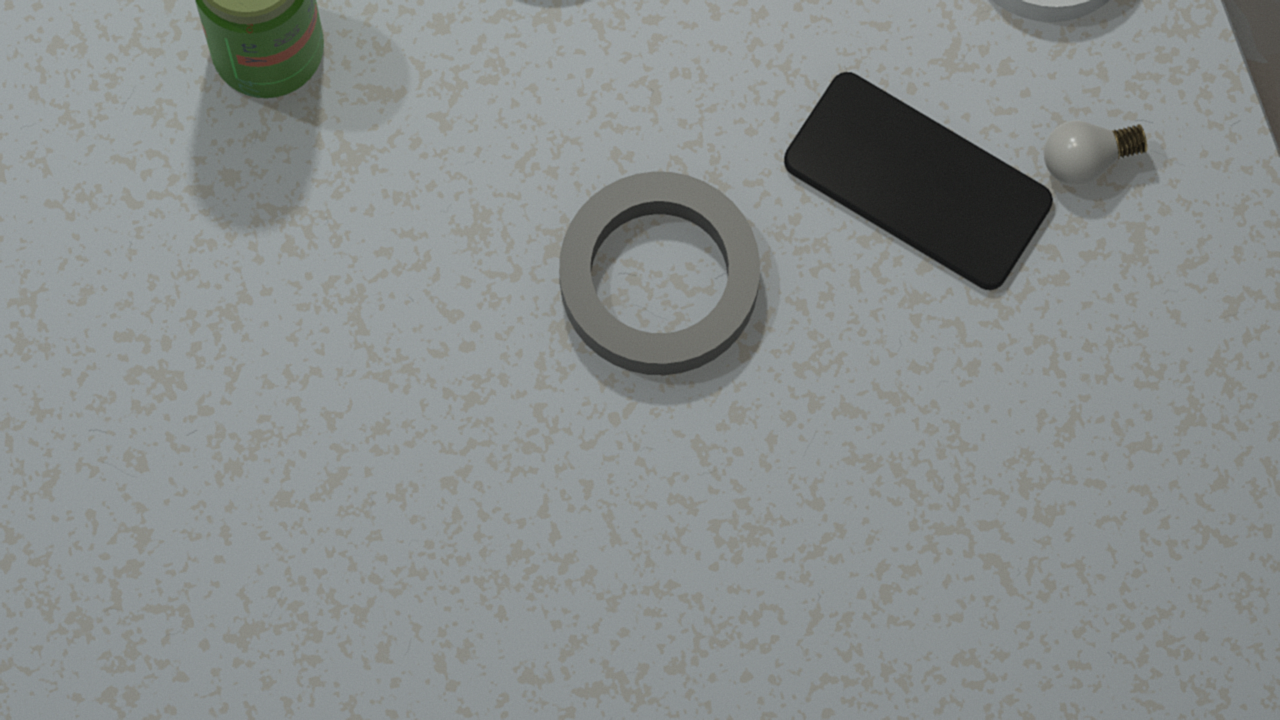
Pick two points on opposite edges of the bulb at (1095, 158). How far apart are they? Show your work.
Physical size ≈ 3.0 cm
Edges: (1095, 125), (1095, 179)
Size in pixels = 179 - 125 = 54 px
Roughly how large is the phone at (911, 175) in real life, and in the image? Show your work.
Physical size ≈ 14.2 cm
Edges: (809, 115), (1027, 245)
Size in pixels = √((1027 - 809)² + (245 - 115)²) = 254 px
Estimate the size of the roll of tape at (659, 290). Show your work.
Physical size ≈ 11.4 cm
Edges: (659, 172), (659, 374)
Size in pixels = 374 - 172 = 202 px
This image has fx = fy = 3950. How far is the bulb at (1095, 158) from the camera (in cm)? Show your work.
Depth = focal length × physical size / size in pixels = 3950 × 3.0 / 54 = 219.4 cm
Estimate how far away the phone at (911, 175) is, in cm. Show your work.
Depth = focal length × physical size / size in pixels = 3950 × 14.2 / 254 = 220.8 cm
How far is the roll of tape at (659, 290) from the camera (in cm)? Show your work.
Depth = focal length × physical size / size in pixels = 3950 × 11.4 / 202 = 222.9 cm
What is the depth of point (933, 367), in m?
2.175
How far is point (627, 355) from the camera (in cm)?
215.1
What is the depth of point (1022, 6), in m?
2.217
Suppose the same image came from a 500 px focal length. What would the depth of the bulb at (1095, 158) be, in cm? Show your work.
Depth = focal length × physical size / size in pixels = 500 × 3.0 / 54 = 27.8 cm
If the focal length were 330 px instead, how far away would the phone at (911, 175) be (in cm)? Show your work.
Depth = focal length × physical size / size in pixels = 330 × 14.2 / 254 = 18.4 cm
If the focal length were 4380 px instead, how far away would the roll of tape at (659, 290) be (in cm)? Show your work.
Depth = focal length × physical size / size in pixels = 4380 × 11.4 / 202 = 247.2 cm
